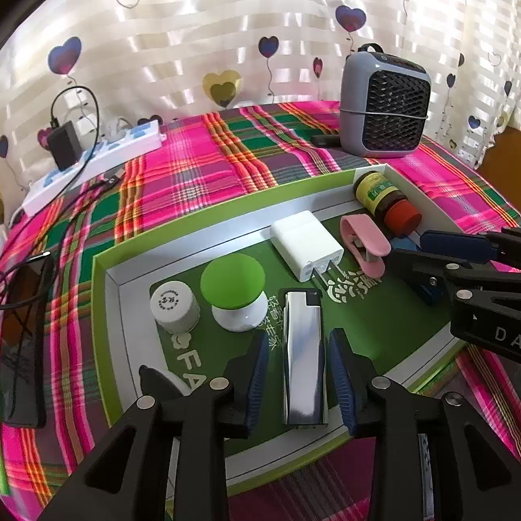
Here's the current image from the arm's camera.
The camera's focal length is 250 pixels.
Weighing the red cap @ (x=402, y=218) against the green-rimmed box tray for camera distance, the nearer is the green-rimmed box tray.
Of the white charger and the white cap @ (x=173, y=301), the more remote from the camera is the white charger.
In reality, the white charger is 3.4 cm wide.
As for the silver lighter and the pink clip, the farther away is the pink clip.
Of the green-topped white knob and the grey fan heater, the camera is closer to the green-topped white knob.
